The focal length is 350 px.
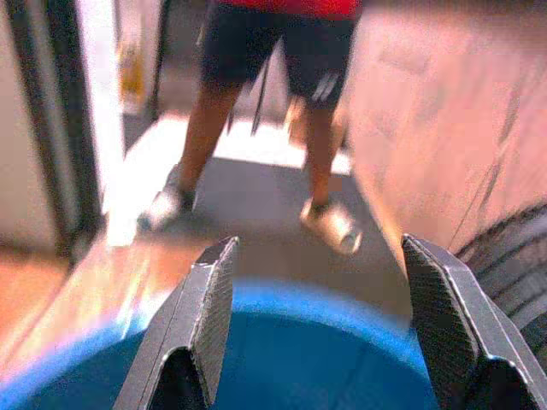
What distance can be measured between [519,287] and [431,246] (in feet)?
0.67

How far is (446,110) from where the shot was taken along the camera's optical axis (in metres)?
1.01

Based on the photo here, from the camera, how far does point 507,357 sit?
0.07 meters

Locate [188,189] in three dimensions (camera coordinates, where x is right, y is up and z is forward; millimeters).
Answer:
(-289, 51, 1156)

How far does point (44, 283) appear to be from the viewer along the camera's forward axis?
88.4 cm

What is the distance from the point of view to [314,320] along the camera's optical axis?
0.790ft

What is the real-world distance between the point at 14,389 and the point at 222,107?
908mm

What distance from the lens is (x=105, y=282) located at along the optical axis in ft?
2.97

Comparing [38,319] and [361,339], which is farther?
[38,319]

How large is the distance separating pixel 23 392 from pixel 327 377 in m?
0.18

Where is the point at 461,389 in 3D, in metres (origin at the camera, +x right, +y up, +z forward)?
(0.039, -0.039, 0.072)

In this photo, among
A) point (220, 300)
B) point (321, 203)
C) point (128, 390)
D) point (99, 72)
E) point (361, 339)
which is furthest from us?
point (321, 203)

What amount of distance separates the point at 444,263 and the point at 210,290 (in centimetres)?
5.8

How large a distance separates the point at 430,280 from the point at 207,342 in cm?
5.7

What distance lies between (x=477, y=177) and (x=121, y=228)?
3.342 feet

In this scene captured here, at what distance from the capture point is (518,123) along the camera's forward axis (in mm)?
743

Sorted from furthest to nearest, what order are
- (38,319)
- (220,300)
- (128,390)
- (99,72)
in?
(99,72) → (38,319) → (220,300) → (128,390)

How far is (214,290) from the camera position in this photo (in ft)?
0.27

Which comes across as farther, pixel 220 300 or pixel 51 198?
pixel 51 198

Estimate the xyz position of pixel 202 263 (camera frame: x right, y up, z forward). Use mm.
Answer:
(-19, -15, 90)

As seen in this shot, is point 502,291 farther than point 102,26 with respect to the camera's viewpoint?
No

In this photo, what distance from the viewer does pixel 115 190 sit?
1.11 meters

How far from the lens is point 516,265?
0.26 meters
